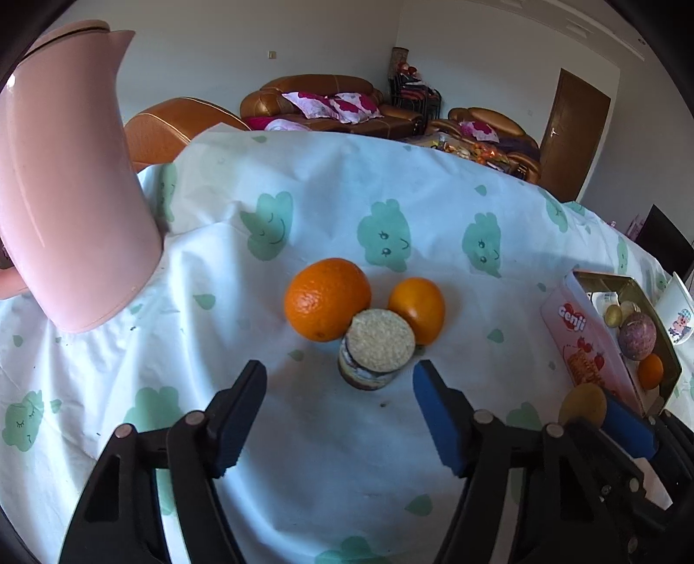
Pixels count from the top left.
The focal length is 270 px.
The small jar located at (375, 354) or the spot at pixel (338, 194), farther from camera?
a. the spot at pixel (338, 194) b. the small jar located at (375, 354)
a. the spot at pixel (338, 194)
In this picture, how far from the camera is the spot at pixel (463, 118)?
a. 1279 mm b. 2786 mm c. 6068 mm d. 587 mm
b. 2786 mm
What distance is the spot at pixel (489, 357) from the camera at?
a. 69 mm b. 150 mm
b. 150 mm
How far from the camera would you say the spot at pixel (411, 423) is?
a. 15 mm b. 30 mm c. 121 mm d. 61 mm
c. 121 mm
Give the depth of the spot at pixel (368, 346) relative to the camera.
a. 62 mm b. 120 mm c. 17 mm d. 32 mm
b. 120 mm
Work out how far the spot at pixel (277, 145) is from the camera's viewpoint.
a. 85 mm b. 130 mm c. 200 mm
c. 200 mm
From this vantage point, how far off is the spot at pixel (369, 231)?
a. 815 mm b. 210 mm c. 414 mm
b. 210 mm
